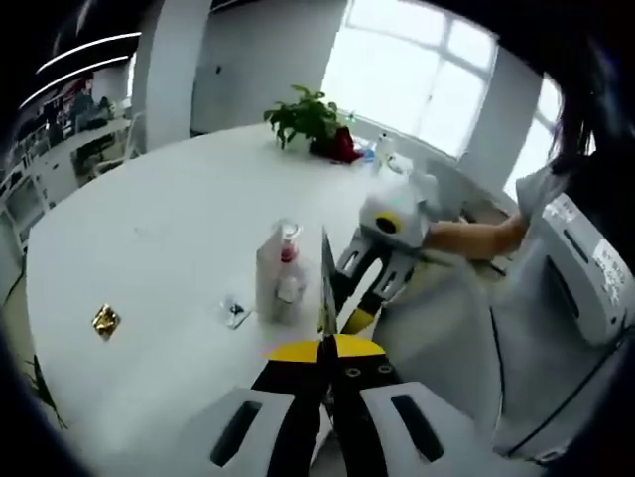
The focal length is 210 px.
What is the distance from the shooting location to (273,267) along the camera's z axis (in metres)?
0.261

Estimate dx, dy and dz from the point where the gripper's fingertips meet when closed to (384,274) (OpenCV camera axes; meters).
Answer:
(0.073, -0.010, 0.104)

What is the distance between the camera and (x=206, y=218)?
497 mm

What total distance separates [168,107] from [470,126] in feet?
11.688

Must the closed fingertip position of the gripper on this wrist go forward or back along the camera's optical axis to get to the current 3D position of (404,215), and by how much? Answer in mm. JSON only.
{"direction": "forward", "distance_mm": 62}

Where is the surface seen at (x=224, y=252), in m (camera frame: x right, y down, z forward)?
(-0.215, 0.032, 0.430)

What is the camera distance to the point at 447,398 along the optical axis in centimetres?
18.6

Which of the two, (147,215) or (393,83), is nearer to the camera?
(147,215)

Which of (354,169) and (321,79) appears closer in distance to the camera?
(354,169)

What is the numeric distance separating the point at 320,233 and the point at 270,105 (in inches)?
99.10

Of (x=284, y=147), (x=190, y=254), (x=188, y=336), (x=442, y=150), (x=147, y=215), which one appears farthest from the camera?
(x=442, y=150)

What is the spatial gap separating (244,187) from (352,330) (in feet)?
1.952

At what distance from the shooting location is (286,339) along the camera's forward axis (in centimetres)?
32.6

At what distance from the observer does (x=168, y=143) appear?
203.3cm

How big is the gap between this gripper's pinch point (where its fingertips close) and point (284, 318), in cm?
25.5

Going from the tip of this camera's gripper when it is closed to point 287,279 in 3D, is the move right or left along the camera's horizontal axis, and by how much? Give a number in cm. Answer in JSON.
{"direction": "left", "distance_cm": 4.4}

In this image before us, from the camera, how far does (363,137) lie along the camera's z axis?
213.7 cm

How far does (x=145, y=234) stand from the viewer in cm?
39.2

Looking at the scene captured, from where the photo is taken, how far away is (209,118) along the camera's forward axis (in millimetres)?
2619

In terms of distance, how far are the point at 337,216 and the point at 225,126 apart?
297.8 cm

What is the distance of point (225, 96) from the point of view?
234.8 centimetres

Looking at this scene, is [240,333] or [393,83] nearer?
[240,333]

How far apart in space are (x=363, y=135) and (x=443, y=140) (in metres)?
0.914

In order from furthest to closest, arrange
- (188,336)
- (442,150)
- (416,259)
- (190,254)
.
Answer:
1. (442,150)
2. (190,254)
3. (188,336)
4. (416,259)

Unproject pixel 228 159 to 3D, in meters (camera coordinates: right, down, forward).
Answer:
(-0.397, -0.337, 0.791)

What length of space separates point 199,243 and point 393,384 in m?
0.484

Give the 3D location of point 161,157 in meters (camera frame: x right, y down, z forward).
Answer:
(-0.741, -0.373, 0.706)
